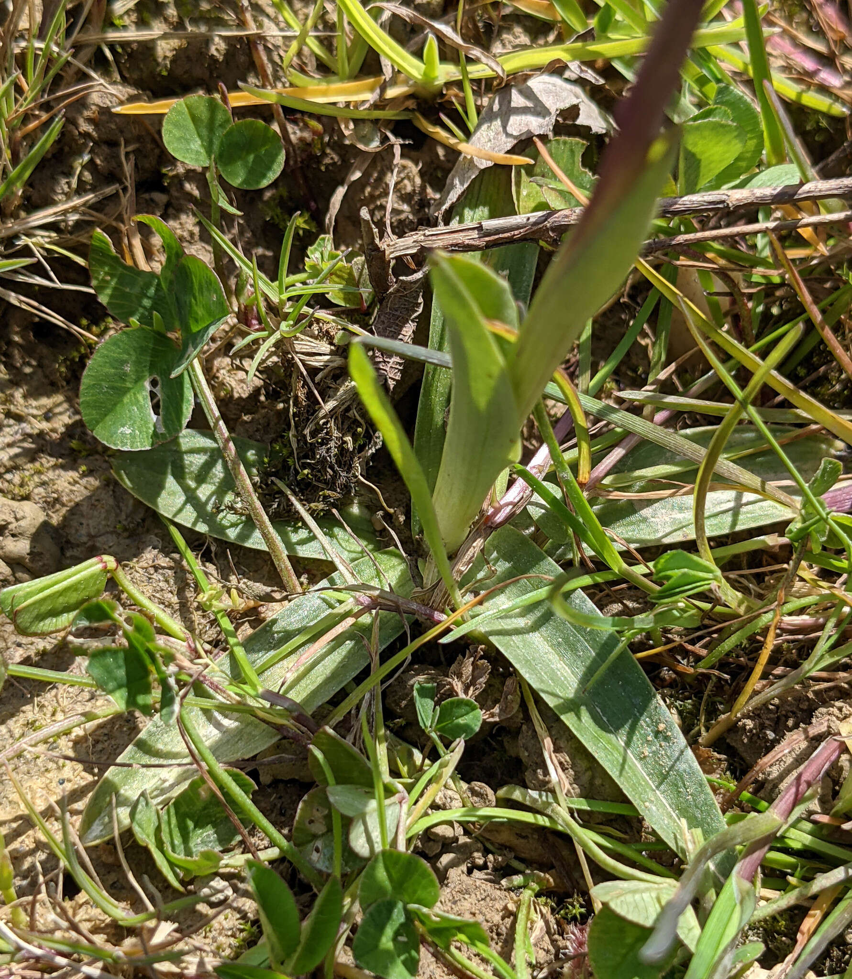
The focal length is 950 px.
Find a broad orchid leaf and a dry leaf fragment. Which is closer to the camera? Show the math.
Broad orchid leaf: pixel (244, 727), depth ≈ 14.6 cm
Dry leaf fragment: pixel (519, 125), depth ≈ 17.2 cm
Comparison: 14.6 < 17.2
Closer to the camera: broad orchid leaf
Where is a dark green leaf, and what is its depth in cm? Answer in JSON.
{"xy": [215, 497], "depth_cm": 16.2}
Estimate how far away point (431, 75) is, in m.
0.173
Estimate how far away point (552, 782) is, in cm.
14.3
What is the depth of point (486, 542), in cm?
15.7
